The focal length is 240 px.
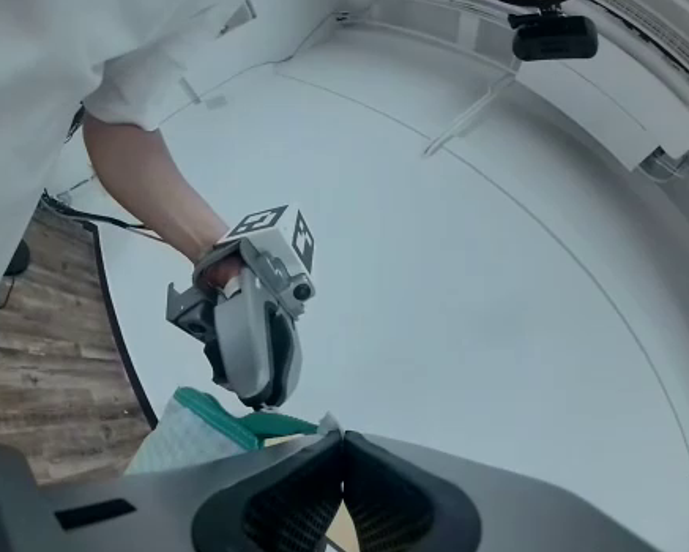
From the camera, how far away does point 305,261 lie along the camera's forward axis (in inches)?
9.93

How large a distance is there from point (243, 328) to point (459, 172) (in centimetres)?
127.6

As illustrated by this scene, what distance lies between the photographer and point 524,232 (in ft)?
3.12

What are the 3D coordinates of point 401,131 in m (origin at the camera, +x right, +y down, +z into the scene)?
(0.313, -0.818, 1.257)

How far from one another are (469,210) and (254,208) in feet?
3.49

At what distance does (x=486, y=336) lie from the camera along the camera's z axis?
0.83 m

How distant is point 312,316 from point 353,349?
0.728 feet

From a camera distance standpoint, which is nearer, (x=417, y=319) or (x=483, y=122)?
(x=417, y=319)

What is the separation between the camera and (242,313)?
0.541 feet

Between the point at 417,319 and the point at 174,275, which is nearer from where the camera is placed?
the point at 417,319

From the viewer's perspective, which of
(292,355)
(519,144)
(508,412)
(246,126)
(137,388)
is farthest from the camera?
(246,126)

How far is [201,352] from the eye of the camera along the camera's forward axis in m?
1.01

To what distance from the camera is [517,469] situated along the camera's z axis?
0.62m

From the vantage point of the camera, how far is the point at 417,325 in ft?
2.93

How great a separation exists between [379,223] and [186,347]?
1118mm

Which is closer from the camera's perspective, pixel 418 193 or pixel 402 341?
pixel 402 341

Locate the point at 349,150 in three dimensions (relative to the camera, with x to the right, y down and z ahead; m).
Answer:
(0.026, -0.688, 1.261)

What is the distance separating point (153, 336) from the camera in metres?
1.09

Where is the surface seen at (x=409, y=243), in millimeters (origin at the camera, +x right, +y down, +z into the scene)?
(277, -143, 1016)

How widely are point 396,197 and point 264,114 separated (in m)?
1.21

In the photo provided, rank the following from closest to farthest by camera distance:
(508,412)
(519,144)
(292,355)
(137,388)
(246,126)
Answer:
(292,355) → (508,412) → (137,388) → (519,144) → (246,126)

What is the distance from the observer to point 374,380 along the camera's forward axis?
2.773 ft

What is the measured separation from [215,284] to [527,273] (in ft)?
3.71
